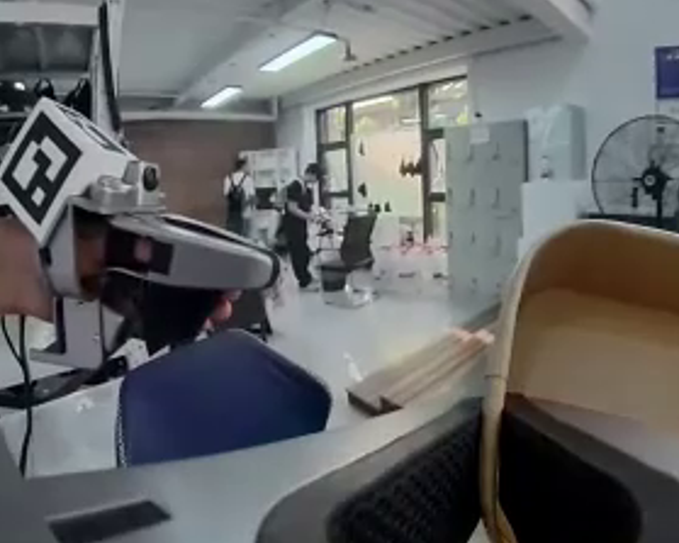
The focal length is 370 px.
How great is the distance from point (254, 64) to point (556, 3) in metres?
3.462

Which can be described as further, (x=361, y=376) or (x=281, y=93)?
(x=281, y=93)

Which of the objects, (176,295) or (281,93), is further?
(281,93)

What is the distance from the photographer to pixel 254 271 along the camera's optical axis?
0.861 ft

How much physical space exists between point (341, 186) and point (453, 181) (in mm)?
2451

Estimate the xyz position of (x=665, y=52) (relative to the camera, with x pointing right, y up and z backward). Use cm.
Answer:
(242.5, 174.2, -177.0)

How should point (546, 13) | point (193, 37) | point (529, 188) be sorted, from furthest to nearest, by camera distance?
1. point (193, 37)
2. point (529, 188)
3. point (546, 13)

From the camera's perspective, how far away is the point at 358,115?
201.67 inches

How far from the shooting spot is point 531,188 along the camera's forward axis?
266.5cm

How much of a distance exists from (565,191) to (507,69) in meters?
1.547

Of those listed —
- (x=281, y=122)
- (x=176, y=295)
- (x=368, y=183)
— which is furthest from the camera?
(x=281, y=122)

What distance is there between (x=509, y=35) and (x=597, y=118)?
124.0cm

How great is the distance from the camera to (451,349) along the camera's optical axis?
251.0cm

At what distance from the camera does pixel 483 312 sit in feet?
10.221

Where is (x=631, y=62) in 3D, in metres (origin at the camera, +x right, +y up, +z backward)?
(2.256, 1.730, -2.025)

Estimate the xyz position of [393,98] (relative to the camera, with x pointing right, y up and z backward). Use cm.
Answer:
(59.1, 226.5, -456.0)

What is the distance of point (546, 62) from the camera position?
266.5cm

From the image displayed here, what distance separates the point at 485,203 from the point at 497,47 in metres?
1.625

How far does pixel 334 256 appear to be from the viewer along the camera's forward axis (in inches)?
167.93

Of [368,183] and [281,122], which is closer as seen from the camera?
[368,183]

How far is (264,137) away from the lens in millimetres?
6262

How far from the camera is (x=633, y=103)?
82.97 inches

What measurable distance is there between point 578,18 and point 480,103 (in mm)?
1372
